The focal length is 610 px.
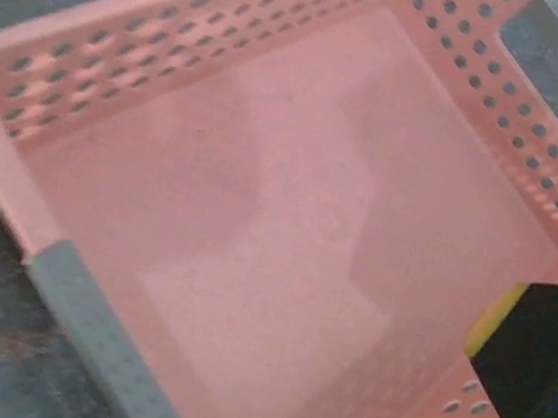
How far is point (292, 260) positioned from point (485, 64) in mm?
174

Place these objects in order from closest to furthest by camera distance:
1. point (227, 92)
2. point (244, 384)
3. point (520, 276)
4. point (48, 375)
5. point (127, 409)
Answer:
point (127, 409), point (48, 375), point (244, 384), point (227, 92), point (520, 276)

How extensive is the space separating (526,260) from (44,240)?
286 mm

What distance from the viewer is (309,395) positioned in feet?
0.89

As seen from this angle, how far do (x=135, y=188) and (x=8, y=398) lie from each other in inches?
3.84

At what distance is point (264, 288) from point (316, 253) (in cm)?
3.5

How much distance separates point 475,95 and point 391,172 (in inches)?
3.29

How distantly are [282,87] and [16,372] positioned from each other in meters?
0.19

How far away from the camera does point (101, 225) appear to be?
0.834 feet

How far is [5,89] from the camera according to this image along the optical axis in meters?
0.20

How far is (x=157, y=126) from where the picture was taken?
0.922 feet

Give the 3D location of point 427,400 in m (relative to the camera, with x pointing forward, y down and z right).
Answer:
(0.296, 0.091, 0.070)

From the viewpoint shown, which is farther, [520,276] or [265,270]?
[520,276]

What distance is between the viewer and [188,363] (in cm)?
25.2

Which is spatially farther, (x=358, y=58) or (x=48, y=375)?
(x=358, y=58)

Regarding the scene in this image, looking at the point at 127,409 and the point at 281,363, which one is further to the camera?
the point at 281,363

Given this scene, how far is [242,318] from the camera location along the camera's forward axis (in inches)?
10.58

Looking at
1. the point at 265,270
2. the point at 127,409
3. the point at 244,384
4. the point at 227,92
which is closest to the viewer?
the point at 127,409

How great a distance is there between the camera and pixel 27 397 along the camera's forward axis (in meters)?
0.22

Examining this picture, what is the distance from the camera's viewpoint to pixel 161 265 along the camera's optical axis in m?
0.26

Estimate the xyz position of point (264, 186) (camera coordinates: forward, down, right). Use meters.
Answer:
(0.296, -0.011, -0.007)

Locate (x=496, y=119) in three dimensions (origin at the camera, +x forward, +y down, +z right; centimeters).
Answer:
(37.0, -5.4, 13.1)

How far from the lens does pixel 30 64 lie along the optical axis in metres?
0.19
